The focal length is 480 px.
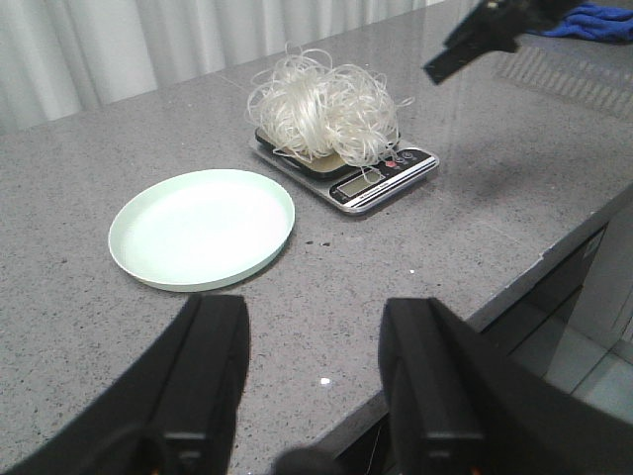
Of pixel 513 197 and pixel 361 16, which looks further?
pixel 361 16

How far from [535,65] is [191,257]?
66.9 centimetres

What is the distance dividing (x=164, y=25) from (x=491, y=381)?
2.755 ft

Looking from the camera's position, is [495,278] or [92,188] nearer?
[495,278]

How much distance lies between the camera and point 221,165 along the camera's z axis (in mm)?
610

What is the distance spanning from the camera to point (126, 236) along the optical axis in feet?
1.595

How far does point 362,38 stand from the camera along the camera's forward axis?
978 millimetres

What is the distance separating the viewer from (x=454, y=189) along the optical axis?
54.8 centimetres

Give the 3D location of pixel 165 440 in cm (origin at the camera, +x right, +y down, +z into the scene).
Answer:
(-2.3, 3.4, 7.3)

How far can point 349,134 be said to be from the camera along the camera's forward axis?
20.75 inches

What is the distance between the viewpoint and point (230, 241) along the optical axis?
19.05 inches

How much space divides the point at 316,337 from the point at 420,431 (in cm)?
32.0

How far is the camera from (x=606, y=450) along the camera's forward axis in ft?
0.203

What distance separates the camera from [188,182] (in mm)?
556

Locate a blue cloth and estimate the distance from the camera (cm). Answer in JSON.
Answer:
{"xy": [596, 19], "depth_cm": 87.9}

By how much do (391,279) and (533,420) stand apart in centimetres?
37.4

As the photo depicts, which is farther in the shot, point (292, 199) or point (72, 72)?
point (72, 72)

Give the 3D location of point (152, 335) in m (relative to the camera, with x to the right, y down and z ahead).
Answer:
(-0.135, 0.099, 0.401)
